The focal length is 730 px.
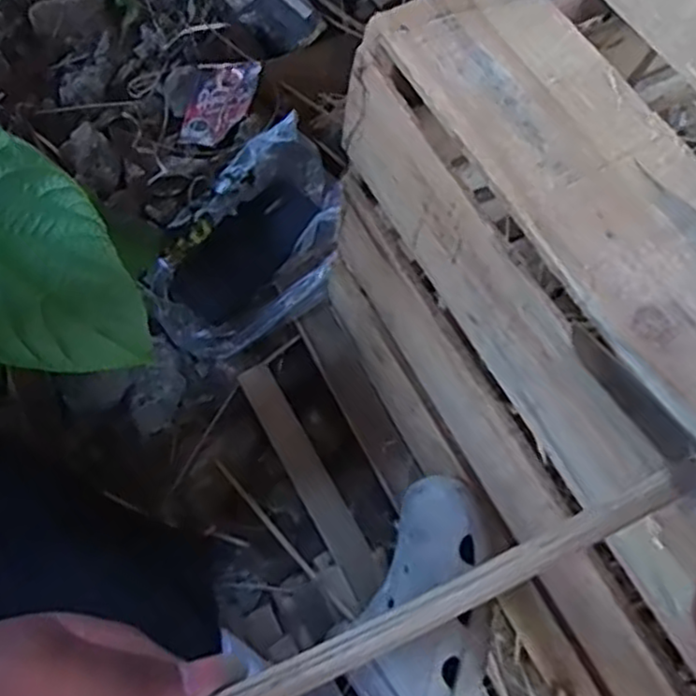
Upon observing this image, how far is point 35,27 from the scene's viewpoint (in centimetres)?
81.3

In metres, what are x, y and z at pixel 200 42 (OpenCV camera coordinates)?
(-0.168, -0.352, 0.793)

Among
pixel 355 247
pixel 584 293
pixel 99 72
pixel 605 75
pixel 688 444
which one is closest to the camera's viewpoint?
pixel 688 444

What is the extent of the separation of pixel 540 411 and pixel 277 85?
54.4 centimetres

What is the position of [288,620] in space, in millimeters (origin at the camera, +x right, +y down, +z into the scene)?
(-52, 219, 637)

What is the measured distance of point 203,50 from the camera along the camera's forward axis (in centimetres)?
79.5

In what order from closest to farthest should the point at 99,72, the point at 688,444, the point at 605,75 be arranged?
the point at 688,444 → the point at 605,75 → the point at 99,72

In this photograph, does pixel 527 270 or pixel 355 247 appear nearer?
pixel 527 270

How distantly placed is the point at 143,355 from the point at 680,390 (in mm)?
277

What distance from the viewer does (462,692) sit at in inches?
21.24

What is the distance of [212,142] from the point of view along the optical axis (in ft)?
2.551

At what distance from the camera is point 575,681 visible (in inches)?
21.70

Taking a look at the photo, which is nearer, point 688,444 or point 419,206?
point 688,444

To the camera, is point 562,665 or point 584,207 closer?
point 584,207

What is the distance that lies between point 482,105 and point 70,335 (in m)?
0.253

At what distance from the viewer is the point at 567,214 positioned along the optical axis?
0.349 m

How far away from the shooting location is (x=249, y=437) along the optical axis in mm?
698

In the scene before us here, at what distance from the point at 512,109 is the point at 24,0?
72.4cm

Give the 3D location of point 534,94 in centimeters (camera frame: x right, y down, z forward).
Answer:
(9.4, -12.8, 37.1)

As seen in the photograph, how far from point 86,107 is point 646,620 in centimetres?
70.4

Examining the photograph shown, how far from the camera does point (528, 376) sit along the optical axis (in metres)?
0.402

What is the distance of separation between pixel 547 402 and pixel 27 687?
271mm

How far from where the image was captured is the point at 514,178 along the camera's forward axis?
355 mm
